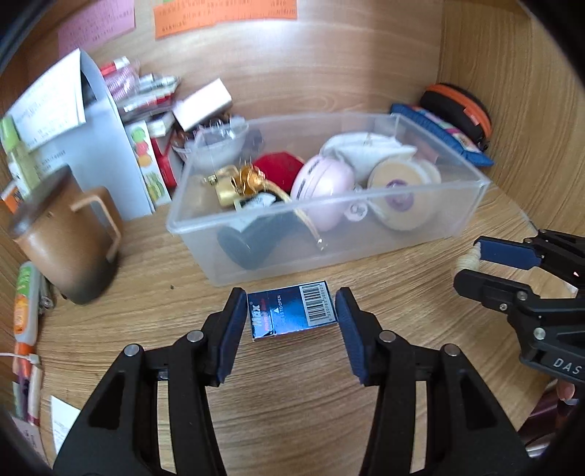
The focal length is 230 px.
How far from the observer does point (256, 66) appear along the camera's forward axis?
0.265m

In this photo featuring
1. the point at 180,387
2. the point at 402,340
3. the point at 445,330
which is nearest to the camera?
the point at 180,387

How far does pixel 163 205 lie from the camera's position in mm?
249

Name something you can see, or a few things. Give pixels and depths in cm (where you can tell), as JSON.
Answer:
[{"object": "clear plastic bin", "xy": [366, 234]}, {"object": "pink round case", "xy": [322, 187], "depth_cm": 16.5}, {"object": "barcode", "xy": [316, 304], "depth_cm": 11.6}, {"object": "brown mug", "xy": [62, 238]}, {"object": "white file holder", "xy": [73, 139]}]

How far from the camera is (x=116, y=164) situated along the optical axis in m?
0.187

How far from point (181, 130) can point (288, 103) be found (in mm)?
178

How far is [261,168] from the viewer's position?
191 mm

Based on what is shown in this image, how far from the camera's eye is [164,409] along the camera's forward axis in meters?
0.101

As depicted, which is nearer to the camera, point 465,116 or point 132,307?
point 132,307

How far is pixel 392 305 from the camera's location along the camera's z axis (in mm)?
157

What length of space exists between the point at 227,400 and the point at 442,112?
0.488 meters

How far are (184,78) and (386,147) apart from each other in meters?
0.294

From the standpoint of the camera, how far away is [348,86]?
0.323 meters

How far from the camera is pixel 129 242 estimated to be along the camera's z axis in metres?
0.207

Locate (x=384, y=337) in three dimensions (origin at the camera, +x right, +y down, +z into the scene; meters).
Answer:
(0.036, 0.039, 0.075)

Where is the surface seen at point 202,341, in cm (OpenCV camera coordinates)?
(-3.4, 3.9, 7.3)

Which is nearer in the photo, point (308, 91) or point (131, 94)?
point (131, 94)

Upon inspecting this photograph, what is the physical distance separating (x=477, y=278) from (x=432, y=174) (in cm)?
12.7
